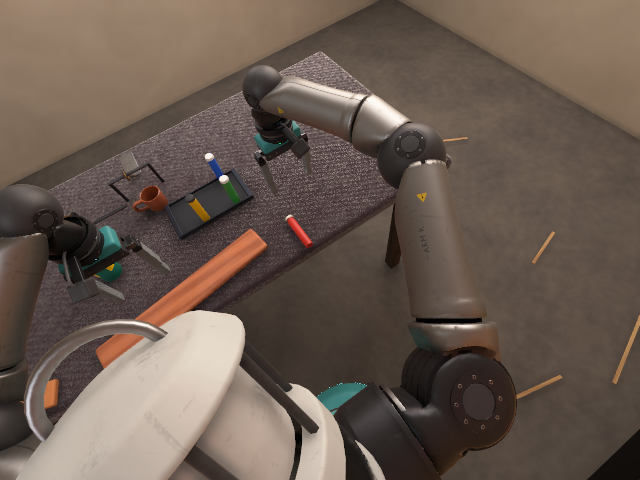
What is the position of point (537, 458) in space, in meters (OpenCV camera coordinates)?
(0.817, 0.821, 1.222)

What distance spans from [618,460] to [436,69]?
230.7 cm

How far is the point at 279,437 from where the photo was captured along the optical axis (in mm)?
176

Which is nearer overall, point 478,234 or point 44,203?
point 44,203

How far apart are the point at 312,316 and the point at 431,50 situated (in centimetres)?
214.6

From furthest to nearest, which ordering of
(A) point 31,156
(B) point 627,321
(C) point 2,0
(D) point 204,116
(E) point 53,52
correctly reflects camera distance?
(A) point 31,156 > (E) point 53,52 > (C) point 2,0 > (B) point 627,321 > (D) point 204,116

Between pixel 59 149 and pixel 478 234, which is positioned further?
pixel 59 149

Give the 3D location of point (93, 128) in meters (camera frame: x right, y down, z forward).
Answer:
(-1.588, -0.782, 2.280)

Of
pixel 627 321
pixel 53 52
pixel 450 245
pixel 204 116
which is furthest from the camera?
pixel 53 52

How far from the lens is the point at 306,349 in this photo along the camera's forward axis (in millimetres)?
1503

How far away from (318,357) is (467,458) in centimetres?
68.8

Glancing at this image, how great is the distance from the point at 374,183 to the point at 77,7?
2052 mm

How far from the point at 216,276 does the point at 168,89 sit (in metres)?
2.113

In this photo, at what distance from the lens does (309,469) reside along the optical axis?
0.556 ft

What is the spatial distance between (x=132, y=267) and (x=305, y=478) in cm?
89.7

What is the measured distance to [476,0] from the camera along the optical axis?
7.227ft

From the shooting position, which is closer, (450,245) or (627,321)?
(450,245)

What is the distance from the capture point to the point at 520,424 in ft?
4.192

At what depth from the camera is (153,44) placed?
6.947 feet

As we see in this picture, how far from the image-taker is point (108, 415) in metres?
0.134

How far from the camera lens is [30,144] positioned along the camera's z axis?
2.139 meters

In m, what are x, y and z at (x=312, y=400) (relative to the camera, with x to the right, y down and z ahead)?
(-0.005, 0.104, 0.211)

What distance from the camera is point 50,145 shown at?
2208 millimetres
